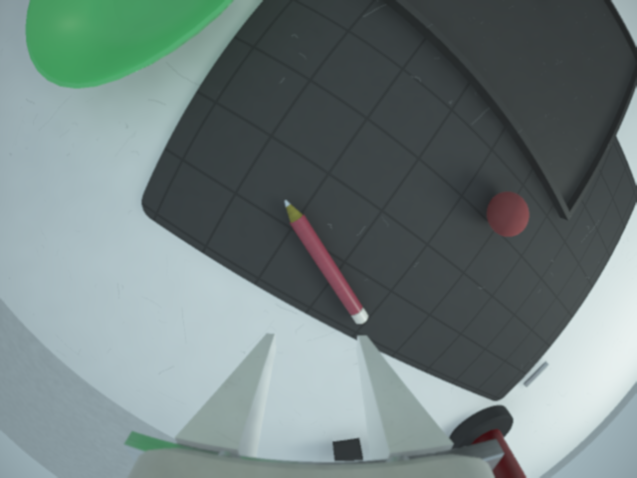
Input: How big is the sideways gap from the hand to the ball located at (508, 214), and which way in mm? No need to be exact. Say it as you would aloud.
Output: Right: one hundred twenty-eight millimetres.
Input: what's the forward distance to the pen located at (325, 264) from the fingertips along the approach axis
Measure in mm. No need to be exact. Say it as you would aloud.
Output: Seventy-nine millimetres.
Input: Report fingertip-to-block located at (347, 450) range. Measure in mm. No need to be exact. Say it as you would aloud.
Output: Two hundred thirty-four millimetres.
Input: Fingertips: closer than 700 millimetres to the driver bit located at (535, 373)? (Y/N)
Output: Y.
Input: How far across, left or right, is the pen located at (325, 264) from the jaws in mm? No need to be exact. Say it as you would aloud.
Output: Right: five millimetres.
Input: In the end effector frame, what up/down move lines me up with the ball located at (508, 214) in mm? No need to be exact. Say it as you would aloud.
Output: Up: forty-five millimetres.
